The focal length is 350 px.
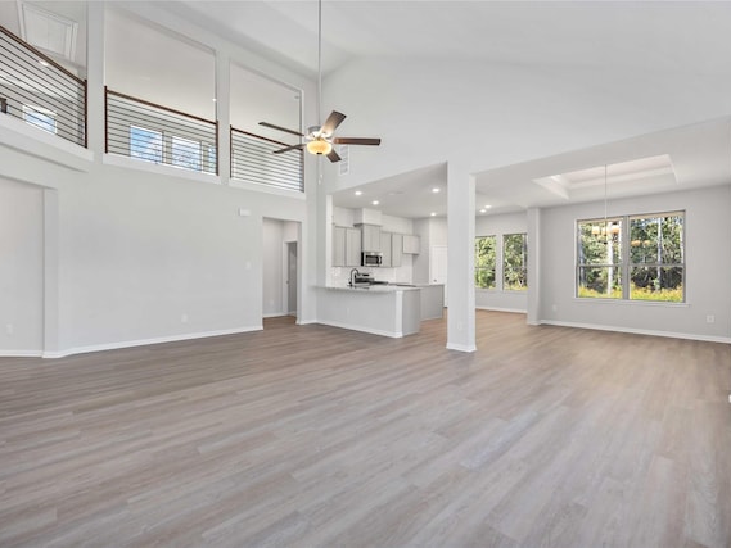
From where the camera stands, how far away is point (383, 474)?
204 centimetres

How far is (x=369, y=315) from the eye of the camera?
266 inches

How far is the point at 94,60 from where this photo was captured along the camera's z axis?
500 centimetres

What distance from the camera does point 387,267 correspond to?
1018 cm

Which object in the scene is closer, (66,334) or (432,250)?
(66,334)

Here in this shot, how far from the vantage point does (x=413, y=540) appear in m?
1.52

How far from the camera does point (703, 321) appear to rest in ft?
20.0

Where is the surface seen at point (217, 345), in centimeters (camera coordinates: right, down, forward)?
(-229, 112, 547)

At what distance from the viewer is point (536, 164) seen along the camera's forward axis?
4.57m

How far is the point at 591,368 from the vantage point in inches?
169

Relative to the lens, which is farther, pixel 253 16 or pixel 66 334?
pixel 253 16

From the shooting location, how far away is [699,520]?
1663mm

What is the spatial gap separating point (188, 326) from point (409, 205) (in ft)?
18.4

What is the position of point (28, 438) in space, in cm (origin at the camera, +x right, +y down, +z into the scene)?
(-235, 115, 246)

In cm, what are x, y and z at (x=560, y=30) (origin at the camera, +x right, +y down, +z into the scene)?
(176, -220, 316)

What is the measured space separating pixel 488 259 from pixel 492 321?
9.18 feet

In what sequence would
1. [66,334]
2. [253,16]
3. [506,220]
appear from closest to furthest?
[66,334]
[253,16]
[506,220]

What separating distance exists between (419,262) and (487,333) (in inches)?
189

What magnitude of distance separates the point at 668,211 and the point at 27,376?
32.7 ft

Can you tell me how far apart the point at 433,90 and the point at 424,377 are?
4252mm

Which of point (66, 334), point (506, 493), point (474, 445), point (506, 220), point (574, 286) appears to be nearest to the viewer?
point (506, 493)

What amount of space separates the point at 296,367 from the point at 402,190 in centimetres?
429

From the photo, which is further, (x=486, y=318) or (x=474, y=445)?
(x=486, y=318)
